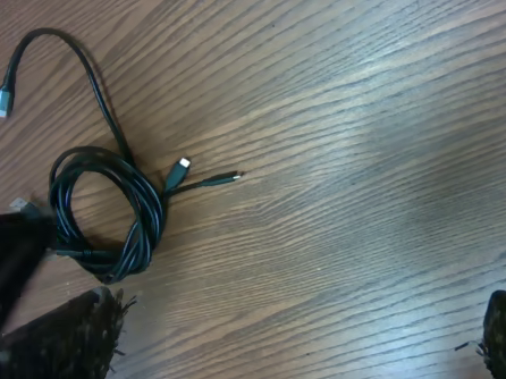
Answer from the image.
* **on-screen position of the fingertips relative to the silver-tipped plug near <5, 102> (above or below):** below
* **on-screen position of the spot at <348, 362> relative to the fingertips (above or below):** below
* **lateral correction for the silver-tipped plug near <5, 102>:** left
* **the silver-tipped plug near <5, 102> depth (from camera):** 36.2 centimetres
